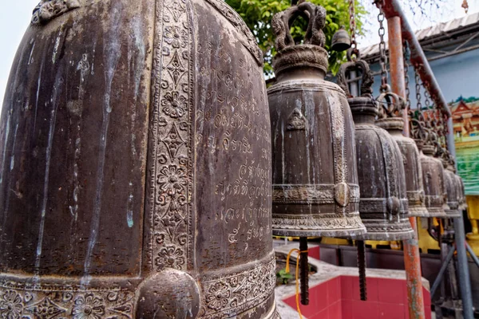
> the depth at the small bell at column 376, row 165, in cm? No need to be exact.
around 146 cm
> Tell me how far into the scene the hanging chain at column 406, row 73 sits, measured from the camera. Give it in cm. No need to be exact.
around 233 cm
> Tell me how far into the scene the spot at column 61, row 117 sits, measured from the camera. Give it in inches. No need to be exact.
around 33 in
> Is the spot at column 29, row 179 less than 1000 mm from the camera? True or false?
true
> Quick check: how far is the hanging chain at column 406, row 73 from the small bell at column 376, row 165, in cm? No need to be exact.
around 107 cm
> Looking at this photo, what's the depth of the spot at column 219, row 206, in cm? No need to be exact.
around 88 cm
